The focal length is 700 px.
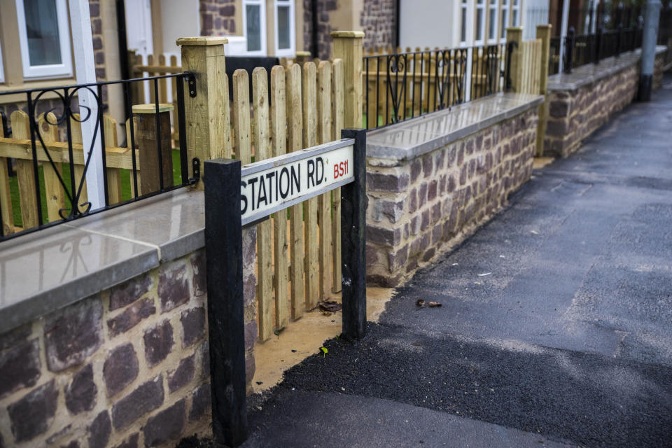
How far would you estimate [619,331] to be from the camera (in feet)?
14.4

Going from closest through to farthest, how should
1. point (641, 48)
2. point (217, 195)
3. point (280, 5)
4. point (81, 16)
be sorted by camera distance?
point (217, 195) < point (81, 16) < point (280, 5) < point (641, 48)

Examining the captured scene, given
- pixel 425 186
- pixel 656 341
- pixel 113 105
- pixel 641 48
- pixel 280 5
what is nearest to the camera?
pixel 656 341

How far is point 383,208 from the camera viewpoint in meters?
5.03

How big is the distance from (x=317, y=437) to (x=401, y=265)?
2.19 m

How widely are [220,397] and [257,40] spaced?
29.1ft

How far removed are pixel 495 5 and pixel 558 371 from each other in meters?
13.5

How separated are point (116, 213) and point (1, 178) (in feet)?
3.48

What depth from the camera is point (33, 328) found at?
7.59ft

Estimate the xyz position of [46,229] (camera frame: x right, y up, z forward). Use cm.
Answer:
(-123, -3, 299)

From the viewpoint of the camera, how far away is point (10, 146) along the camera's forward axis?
396 centimetres

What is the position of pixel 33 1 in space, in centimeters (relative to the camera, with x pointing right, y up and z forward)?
(-345, 254, 801)

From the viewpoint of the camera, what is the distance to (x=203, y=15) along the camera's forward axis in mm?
9742

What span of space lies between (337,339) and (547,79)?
7.31m

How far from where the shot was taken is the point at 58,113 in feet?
27.3

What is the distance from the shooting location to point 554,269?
5586 millimetres

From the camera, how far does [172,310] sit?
117 inches

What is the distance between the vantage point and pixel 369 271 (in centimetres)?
517

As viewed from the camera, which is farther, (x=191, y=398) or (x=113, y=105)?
(x=113, y=105)

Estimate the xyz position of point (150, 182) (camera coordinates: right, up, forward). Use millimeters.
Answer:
(-985, 221, 3727)

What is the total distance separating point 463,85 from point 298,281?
452cm

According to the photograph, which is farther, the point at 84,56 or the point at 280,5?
the point at 280,5

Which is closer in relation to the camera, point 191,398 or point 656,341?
point 191,398
